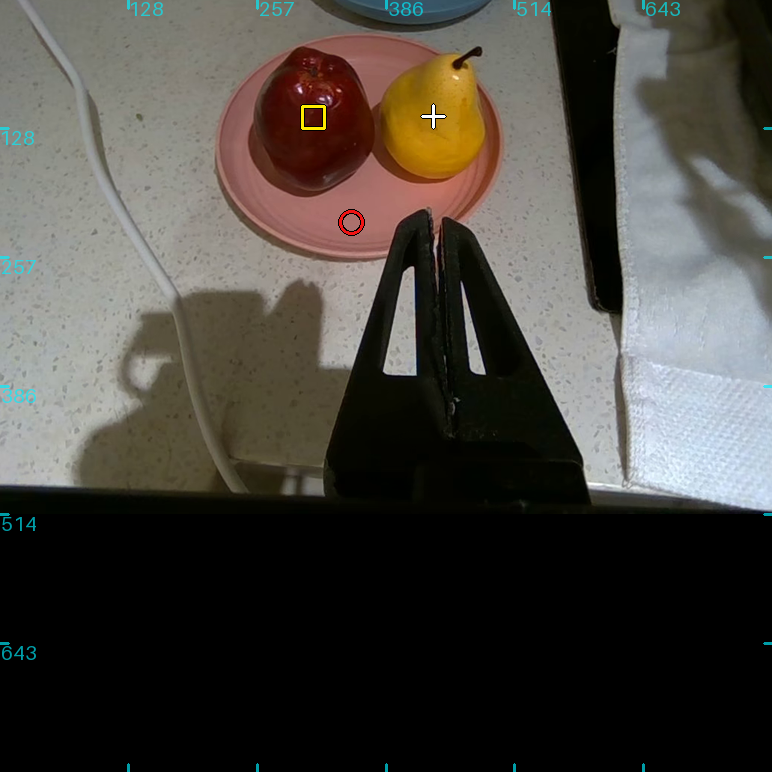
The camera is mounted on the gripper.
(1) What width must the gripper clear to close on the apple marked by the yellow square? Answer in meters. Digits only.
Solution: 0.070
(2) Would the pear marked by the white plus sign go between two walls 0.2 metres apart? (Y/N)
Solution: Y.
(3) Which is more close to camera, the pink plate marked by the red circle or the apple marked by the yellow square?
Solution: apple
